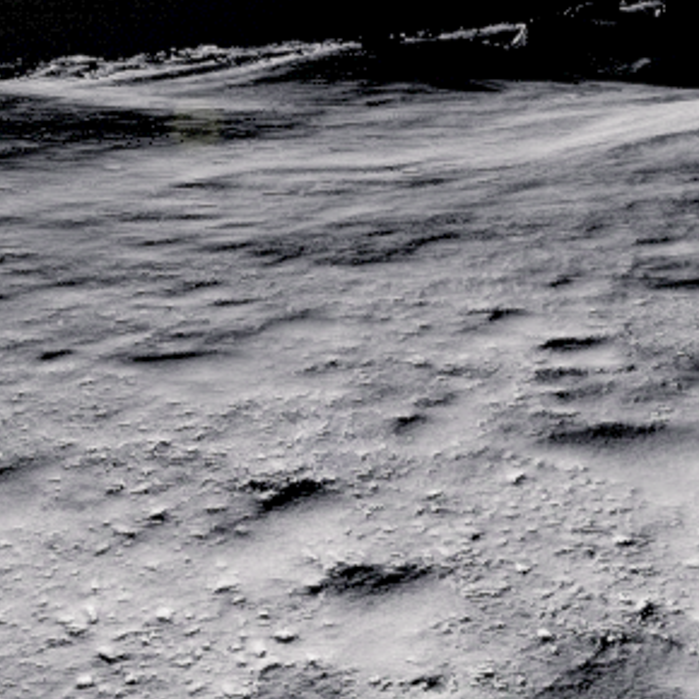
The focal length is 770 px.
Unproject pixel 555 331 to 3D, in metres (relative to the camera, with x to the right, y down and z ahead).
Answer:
(1.98, -0.22, 7.94)

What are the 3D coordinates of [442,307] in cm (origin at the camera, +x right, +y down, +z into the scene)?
(100, -52, 888)

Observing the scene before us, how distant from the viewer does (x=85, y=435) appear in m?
6.13

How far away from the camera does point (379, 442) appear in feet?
19.2

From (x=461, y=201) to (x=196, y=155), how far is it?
9.86 m

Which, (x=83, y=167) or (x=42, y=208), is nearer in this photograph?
(x=42, y=208)

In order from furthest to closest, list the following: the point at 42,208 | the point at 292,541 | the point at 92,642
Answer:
1. the point at 42,208
2. the point at 292,541
3. the point at 92,642

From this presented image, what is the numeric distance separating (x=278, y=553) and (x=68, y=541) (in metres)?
1.32

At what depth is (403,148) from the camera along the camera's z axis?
22.3m

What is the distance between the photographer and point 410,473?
17.7 ft

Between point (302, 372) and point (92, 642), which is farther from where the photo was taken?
point (302, 372)

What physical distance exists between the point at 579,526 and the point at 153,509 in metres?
2.58

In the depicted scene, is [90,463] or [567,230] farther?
[567,230]

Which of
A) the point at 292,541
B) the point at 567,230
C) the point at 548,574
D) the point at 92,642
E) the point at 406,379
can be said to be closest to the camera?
the point at 92,642

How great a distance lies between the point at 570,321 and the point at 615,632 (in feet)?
15.4

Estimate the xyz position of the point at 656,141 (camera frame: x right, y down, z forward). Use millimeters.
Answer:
(6890, -4843, 18158)

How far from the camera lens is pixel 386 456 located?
5626 mm

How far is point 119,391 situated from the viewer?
6.97 m

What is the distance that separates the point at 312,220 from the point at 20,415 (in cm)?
841

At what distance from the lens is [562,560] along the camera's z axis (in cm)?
441

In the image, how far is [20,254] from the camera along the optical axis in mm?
12472

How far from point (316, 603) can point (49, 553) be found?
170cm

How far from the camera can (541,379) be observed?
6.84 metres
